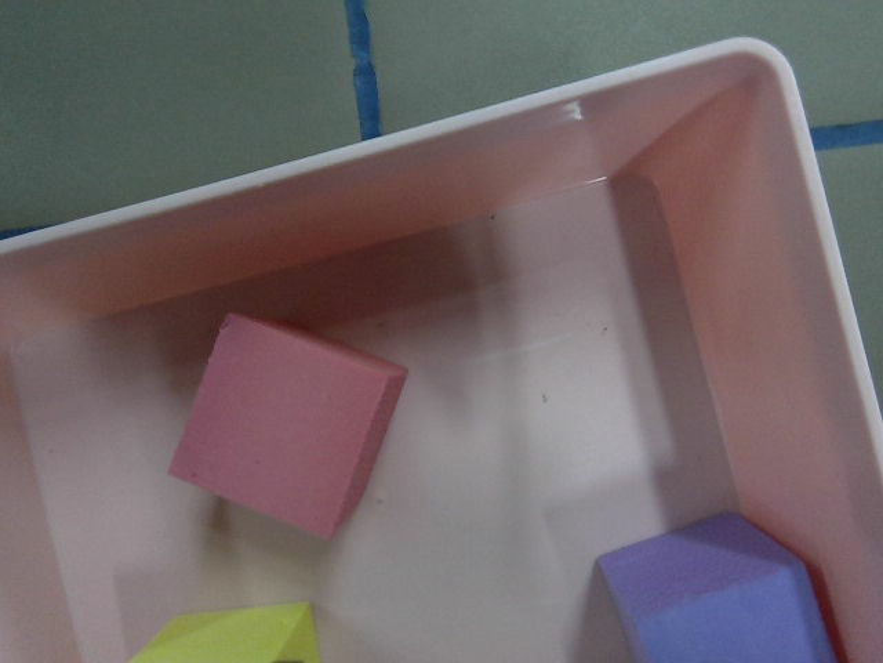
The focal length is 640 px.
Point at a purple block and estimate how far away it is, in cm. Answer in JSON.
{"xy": [718, 608], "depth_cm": 21.6}
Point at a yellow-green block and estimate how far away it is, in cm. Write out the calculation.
Pixel: (226, 637)
Edges: (159, 632), (315, 632)
Size in pixels = 315 - 159 = 156 px
Physical size ≈ 6.6 cm
Distance = focal length * physical size / size in pixels = 640 * 6.6 / 156 = 27.1 cm
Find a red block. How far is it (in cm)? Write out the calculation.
Pixel: (282, 421)
Edges: (256, 509), (318, 339)
Size in pixels = sqrt((318 - 256)^2 + (509 - 339)^2) = 181 px
Physical size ≈ 6.4 cm
Distance = focal length * physical size / size in pixels = 640 * 6.4 / 181 = 22.6 cm
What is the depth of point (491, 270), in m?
0.282
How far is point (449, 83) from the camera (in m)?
0.286
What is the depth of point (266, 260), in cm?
26.9
